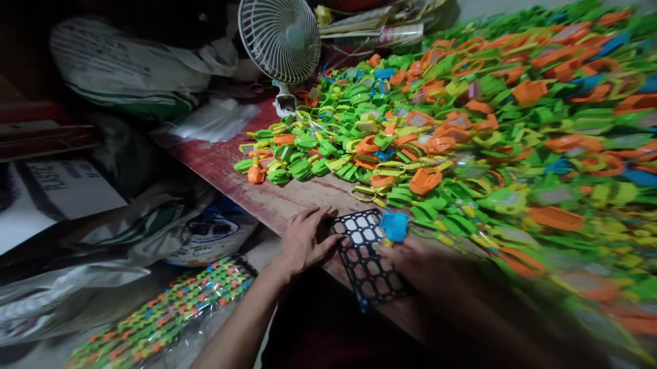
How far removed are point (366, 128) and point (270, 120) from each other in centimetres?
37.6

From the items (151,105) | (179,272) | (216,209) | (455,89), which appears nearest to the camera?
(455,89)

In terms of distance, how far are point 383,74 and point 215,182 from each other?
0.646 m

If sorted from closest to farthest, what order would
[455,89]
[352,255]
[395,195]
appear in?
[352,255] < [395,195] < [455,89]

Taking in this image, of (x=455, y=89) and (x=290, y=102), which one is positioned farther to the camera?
(x=290, y=102)

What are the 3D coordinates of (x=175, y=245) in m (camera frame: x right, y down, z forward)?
(-0.556, 0.304, 0.607)

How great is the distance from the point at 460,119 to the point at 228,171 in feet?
1.817

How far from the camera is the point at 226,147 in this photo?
1.581 feet

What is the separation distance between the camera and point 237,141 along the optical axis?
19.57 inches

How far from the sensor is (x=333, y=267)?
0.284 meters

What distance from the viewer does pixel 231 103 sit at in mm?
608

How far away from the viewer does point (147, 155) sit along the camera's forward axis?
51.6cm

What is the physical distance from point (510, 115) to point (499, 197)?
254 millimetres

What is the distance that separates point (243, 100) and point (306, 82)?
29.4cm

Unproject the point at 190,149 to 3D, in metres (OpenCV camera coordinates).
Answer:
(-0.397, -0.143, 0.484)

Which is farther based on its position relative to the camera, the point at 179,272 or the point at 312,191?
the point at 179,272

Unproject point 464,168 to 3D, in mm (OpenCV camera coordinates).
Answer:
(259, -41, 296)

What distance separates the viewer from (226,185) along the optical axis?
403mm

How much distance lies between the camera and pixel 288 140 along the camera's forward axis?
401 mm

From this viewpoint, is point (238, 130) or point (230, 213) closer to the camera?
point (238, 130)

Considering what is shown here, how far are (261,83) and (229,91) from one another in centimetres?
14.5

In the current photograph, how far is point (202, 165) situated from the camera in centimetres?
44.3

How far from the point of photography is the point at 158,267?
2.572 feet
